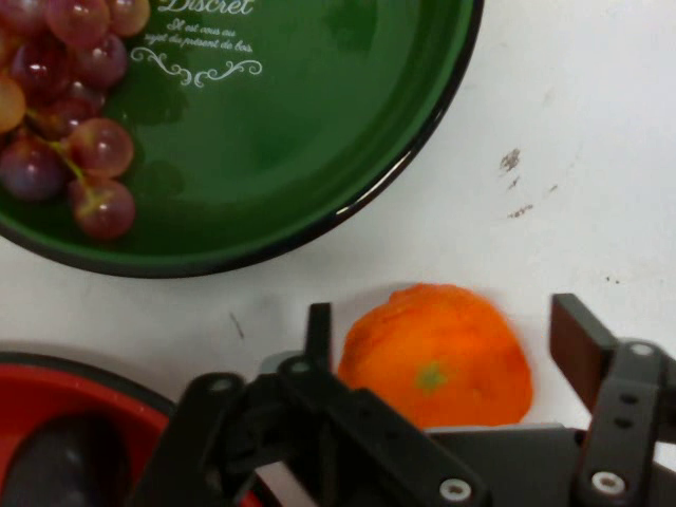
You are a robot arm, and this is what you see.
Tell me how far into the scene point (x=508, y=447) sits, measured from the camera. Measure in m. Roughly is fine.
roughly 0.11 metres
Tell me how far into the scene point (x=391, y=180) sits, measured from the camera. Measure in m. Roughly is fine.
roughly 0.22 metres
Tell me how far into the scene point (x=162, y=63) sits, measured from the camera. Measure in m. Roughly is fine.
roughly 0.26 metres
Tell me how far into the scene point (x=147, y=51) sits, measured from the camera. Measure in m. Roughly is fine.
roughly 0.26 metres
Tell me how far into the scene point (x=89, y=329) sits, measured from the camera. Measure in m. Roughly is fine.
roughly 0.25 metres
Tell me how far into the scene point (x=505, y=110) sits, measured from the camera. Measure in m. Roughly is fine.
roughly 0.25 metres
